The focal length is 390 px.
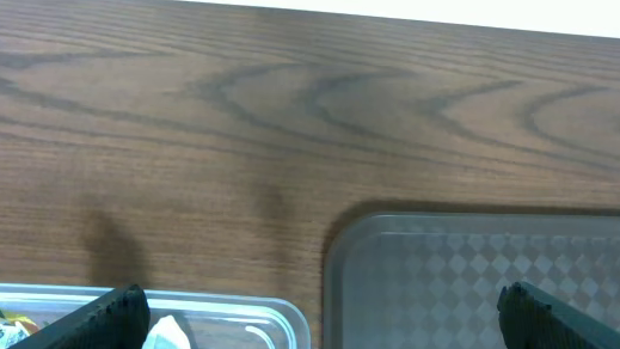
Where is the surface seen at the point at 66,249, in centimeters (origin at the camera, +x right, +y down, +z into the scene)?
(-17.9, 5.5, 29.3)

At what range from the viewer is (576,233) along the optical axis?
30.9cm

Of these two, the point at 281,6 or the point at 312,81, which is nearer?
the point at 312,81

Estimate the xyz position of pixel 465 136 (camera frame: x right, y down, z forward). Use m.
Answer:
(0.139, -0.034, 0.340)

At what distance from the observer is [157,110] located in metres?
0.337

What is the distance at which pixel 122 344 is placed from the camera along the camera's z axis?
0.284ft

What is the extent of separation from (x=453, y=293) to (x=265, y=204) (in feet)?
0.523

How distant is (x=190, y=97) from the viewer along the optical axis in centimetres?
34.2

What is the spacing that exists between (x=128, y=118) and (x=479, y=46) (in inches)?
13.22

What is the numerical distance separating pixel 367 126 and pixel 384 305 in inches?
5.88

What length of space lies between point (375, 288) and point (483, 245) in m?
0.094

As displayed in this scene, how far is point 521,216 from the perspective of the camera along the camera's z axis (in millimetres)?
312

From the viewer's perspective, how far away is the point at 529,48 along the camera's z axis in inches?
14.91

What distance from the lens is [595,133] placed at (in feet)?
1.141

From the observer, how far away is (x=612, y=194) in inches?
12.86

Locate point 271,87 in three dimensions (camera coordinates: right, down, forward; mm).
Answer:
(-34, -78, 349)

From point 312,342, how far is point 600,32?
16.46 inches

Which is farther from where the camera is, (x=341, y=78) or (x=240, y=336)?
(x=341, y=78)

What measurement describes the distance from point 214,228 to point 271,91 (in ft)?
0.429

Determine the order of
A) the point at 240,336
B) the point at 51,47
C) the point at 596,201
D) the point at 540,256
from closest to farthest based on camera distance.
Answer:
the point at 240,336 < the point at 540,256 < the point at 596,201 < the point at 51,47

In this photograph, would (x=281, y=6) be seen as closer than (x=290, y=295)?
No

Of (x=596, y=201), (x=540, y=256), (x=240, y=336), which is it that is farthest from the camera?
(x=596, y=201)

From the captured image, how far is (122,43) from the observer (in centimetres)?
36.0
